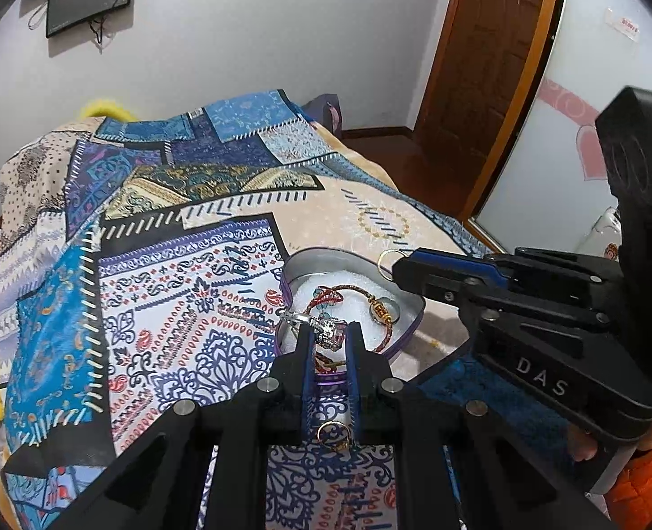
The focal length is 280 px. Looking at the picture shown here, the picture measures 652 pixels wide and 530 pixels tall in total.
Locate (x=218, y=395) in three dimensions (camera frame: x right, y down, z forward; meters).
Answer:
(-0.067, 0.082, 0.149)

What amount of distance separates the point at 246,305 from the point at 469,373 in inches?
6.65

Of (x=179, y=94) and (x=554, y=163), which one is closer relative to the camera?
(x=554, y=163)

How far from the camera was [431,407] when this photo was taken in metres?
0.068

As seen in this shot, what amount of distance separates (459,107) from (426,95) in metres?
0.309

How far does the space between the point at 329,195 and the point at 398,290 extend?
158 millimetres

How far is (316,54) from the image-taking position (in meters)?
1.175

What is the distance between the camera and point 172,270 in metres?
0.198

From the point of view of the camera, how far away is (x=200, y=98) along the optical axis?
1.043m

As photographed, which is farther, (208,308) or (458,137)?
(458,137)

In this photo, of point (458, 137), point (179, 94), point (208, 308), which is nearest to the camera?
point (208, 308)

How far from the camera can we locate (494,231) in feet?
3.603

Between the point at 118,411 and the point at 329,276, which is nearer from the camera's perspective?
the point at 118,411

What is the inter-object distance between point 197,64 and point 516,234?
1.625 meters

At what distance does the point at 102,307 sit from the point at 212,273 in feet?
0.330

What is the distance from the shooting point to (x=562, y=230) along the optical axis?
784 millimetres

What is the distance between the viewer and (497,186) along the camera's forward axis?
3.272 ft

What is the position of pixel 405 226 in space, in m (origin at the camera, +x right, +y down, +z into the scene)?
(0.082, -0.041, 0.277)

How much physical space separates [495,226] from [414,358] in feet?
3.860

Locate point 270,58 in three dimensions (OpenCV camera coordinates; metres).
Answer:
(-0.282, -1.029, 1.074)

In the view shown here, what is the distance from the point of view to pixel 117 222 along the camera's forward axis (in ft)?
0.654

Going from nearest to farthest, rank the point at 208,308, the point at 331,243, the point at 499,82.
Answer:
the point at 208,308
the point at 331,243
the point at 499,82

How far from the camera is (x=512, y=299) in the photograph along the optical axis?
87mm
